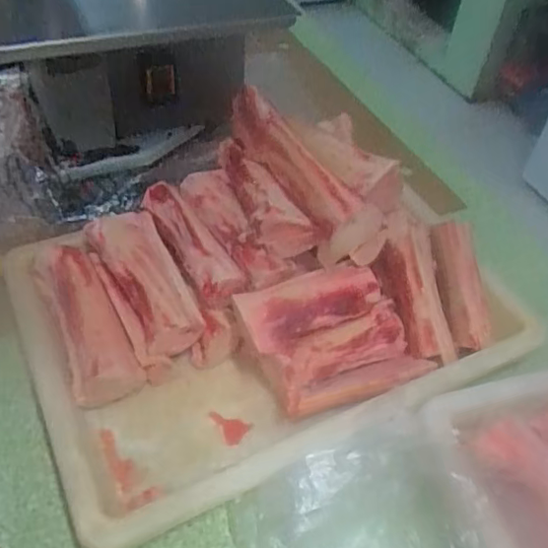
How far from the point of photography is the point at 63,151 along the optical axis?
3.206 ft

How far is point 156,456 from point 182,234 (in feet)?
0.93

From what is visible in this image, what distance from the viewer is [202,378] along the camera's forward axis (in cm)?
75.1

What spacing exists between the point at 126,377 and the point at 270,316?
179 millimetres

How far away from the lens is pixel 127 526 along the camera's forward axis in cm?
54.6

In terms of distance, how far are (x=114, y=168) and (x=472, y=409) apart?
690 mm

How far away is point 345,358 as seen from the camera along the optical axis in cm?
71.9

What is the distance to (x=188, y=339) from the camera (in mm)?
725

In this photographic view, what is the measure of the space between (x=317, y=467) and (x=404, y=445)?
0.09m

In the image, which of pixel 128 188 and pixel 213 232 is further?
pixel 128 188

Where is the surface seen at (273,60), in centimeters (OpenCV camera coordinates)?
(0.0, -48.6, 132.2)

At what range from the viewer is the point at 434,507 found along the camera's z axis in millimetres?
559

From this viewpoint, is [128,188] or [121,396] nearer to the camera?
[121,396]

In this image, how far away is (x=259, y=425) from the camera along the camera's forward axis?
2.331 feet

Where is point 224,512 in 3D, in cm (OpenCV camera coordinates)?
(-5.4, 25.9, 62.6)

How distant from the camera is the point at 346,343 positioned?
2.373ft

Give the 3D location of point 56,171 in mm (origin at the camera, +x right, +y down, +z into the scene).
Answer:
(-355, -167, 962)

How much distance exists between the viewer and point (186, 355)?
754 millimetres

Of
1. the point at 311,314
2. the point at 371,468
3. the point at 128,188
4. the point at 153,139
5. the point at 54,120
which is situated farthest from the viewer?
the point at 54,120

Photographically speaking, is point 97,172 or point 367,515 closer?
point 367,515

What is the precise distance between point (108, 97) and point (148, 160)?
240 millimetres

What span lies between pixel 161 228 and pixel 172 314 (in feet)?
0.43

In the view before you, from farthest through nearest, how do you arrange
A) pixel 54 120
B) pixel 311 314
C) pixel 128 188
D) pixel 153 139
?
1. pixel 54 120
2. pixel 153 139
3. pixel 128 188
4. pixel 311 314
